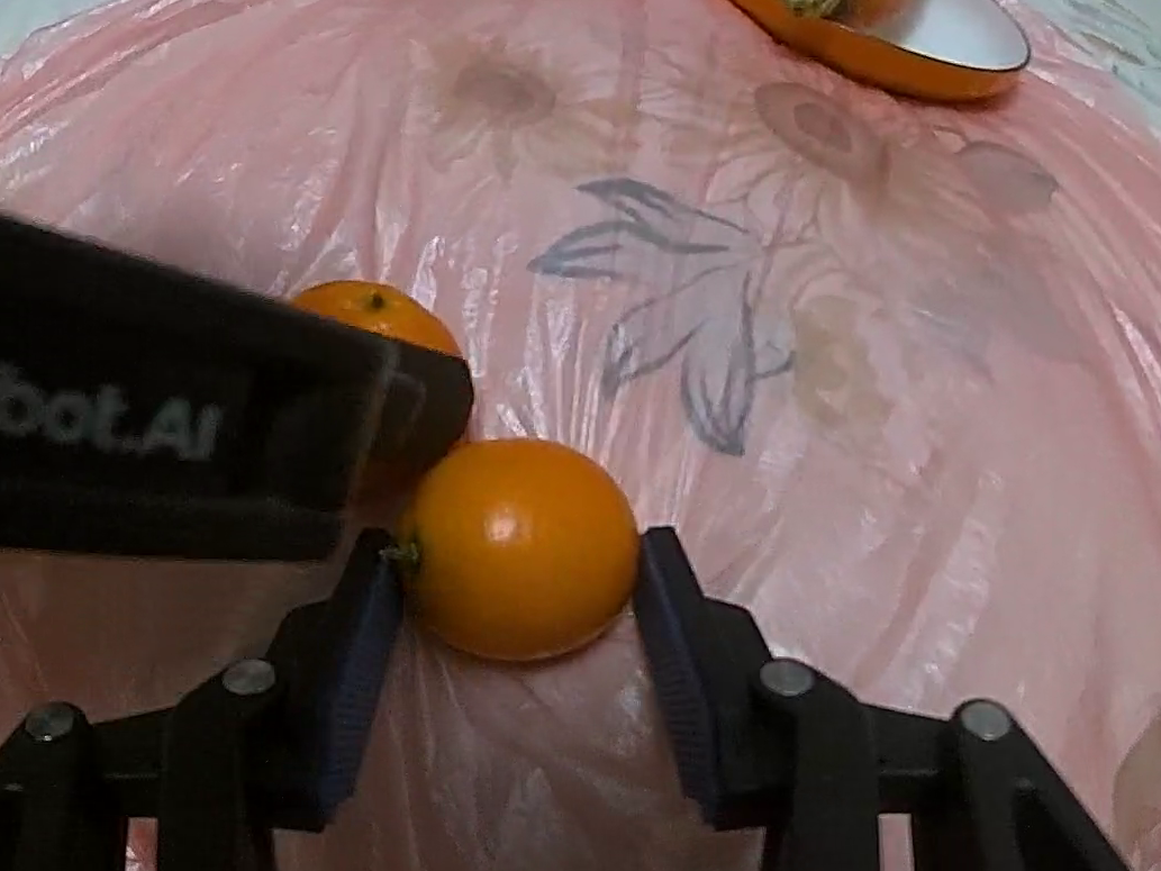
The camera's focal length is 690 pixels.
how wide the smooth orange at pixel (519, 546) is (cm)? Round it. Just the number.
4
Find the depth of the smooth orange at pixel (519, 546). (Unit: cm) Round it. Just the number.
10
